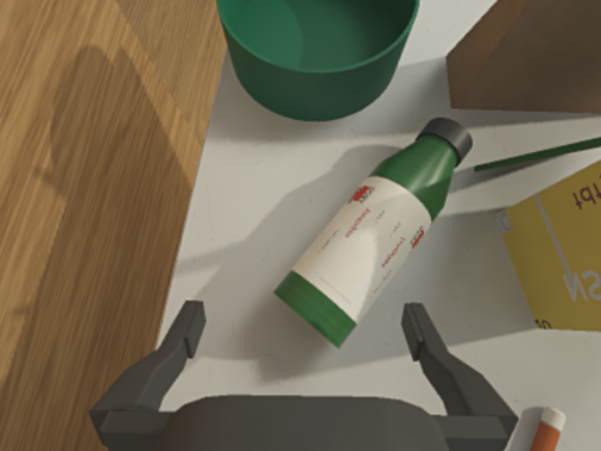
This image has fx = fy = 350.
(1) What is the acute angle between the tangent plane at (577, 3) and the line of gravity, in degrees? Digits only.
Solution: 0
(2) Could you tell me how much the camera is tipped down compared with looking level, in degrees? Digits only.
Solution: 76
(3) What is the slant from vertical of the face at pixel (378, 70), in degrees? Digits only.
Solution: 0
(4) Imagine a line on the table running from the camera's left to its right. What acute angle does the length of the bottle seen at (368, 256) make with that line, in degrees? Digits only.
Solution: 50
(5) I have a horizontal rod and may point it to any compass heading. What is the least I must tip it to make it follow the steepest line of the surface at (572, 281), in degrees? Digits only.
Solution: 90
